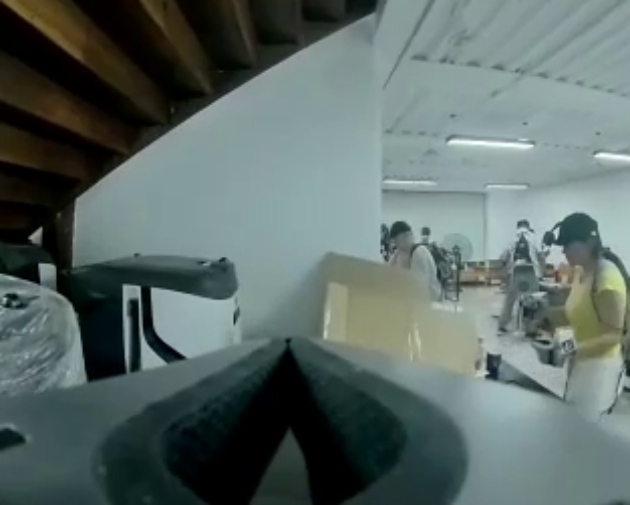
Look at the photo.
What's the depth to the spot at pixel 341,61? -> 5 ft
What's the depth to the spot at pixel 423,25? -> 4 ft
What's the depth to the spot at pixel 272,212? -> 5 ft
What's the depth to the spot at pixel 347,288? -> 3 ft
